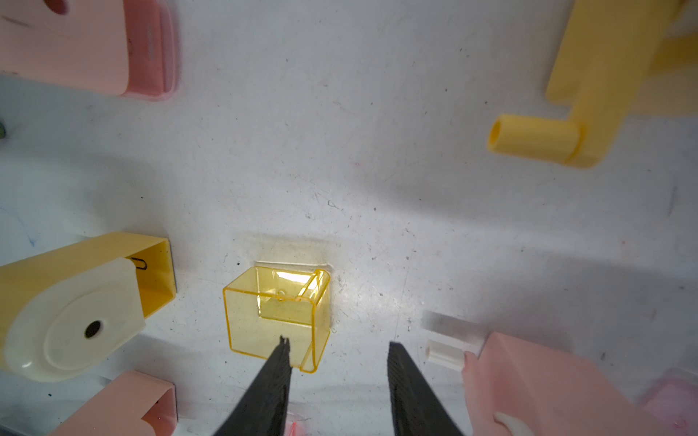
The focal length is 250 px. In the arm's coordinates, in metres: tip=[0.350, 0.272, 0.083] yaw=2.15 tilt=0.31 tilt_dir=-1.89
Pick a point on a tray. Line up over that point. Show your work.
Tray: at (277, 313)
Spot straight below the gripper: (361, 279)
Error right in the image ≈ -0.059 m
Error up in the image ≈ -0.030 m
Image right, in the arm's axes = (cos(yaw), sin(yaw)) = (cos(2.15), sin(2.15)) = (-0.547, 0.837)
Image up, in the arm's axes = (-sin(yaw), cos(yaw)) = (-0.837, -0.547)
Move = error right · image right + error up · image up = -0.059 · (-0.547, 0.837) + (-0.030) · (-0.837, -0.547) = (0.057, -0.033) m
New position = tip + move = (0.350, 0.272) + (0.057, -0.033) = (0.407, 0.239) m
Length of the move = √(0.057² + (-0.033)²) = 0.066 m
Lined up before the move (within 0.02 m)? 0.066 ≥ 0.02, so no
